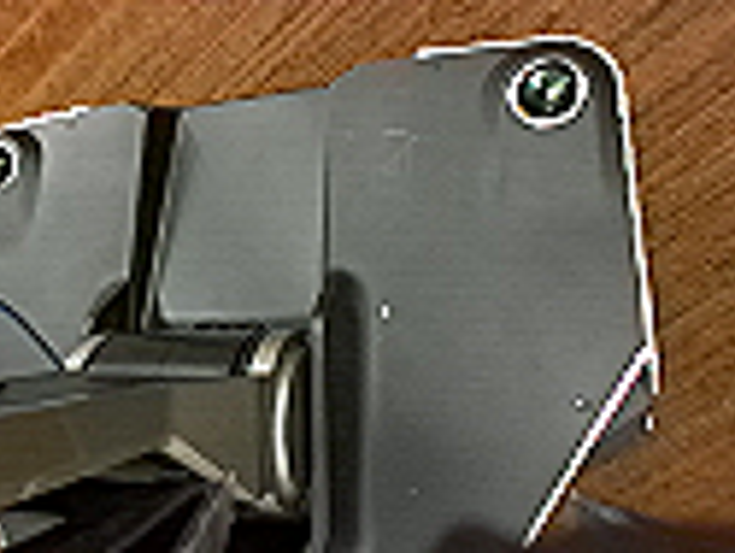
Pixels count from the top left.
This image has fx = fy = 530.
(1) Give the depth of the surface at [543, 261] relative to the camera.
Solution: It's about 40.3 cm away.
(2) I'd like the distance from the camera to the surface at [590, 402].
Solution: The depth is 38.1 cm.
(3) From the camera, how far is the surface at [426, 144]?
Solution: About 43.2 cm from the camera.
